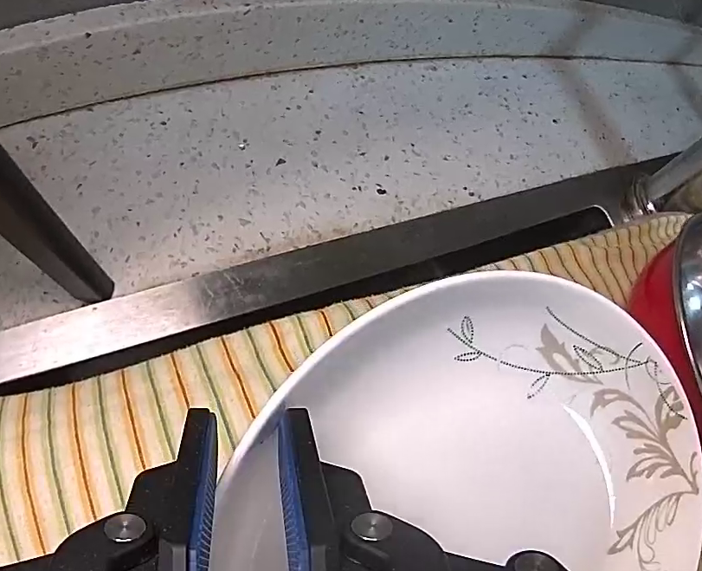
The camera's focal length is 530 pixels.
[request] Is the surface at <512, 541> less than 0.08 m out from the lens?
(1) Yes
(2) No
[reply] (2)
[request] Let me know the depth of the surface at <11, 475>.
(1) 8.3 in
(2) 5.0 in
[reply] (2)
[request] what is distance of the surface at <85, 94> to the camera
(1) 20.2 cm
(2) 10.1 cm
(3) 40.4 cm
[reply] (1)
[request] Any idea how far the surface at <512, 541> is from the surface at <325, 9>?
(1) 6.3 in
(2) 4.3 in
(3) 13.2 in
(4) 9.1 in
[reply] (4)
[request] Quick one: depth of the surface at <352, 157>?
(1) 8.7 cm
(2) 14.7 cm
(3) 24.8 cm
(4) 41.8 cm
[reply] (3)
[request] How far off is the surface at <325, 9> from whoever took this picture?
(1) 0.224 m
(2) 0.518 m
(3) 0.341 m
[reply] (1)
